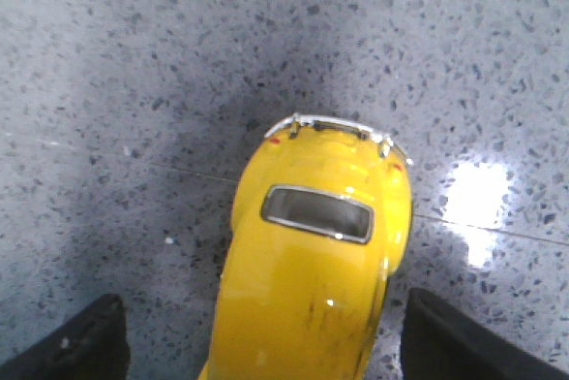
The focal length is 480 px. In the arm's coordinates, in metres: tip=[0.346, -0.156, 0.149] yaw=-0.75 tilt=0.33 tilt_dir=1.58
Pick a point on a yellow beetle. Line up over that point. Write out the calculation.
Yellow beetle: pixel (302, 301)
Spot straight below the gripper: (258, 349)
Offset right in the image ≈ 0.011 m
Offset up in the image ≈ 0.016 m
Image right, in the arm's axes = (cos(yaw), sin(yaw)) = (cos(-0.75), sin(-0.75)) = (0.732, -0.682)
Image up, in the arm's axes = (-sin(yaw), cos(yaw)) = (0.682, 0.732)
Move = offset right * image right + offset up * image up = 0.011 * (0.732, -0.682) + 0.016 * (0.682, 0.732) = (0.019, 0.004) m
Goal = tip + move = (0.346, -0.156) + (0.019, 0.004) = (0.365, -0.152) m
Length of the move = sqrt(0.019^2 + 0.004^2) = 0.019 m
Lined up already (within 0.02 m)? 0.019 < 0.02, so yes
